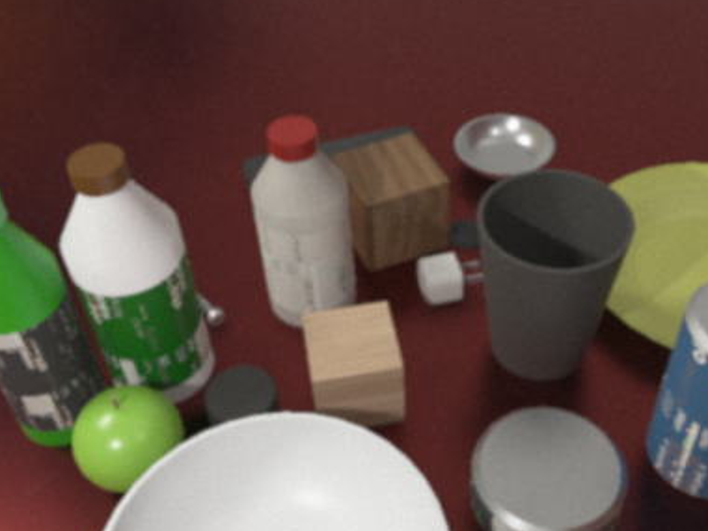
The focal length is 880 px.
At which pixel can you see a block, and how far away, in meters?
(395, 200), 0.612 meters

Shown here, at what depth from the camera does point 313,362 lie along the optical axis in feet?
1.71

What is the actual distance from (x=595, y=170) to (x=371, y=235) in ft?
0.71

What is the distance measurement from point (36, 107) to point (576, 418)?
582mm

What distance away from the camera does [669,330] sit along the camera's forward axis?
1.887 ft

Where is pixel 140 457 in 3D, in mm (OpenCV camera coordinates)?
(-118, 107, 495)

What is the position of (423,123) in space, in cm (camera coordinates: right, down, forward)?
(6.2, -12.5, 77.8)

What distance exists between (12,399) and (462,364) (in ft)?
0.92

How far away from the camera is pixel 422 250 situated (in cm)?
65.6

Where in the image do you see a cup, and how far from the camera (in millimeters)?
(550, 233), 571 millimeters

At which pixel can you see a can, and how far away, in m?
(548, 485), 0.475 m

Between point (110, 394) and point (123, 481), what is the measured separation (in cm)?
5.0

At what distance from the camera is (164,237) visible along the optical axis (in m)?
0.50

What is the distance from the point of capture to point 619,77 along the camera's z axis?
32.04 inches

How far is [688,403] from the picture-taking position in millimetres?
459

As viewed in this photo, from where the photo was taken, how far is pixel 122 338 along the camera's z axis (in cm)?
52.7

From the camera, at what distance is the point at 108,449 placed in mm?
492

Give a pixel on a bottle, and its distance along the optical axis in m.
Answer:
[19, 315], 0.478 m
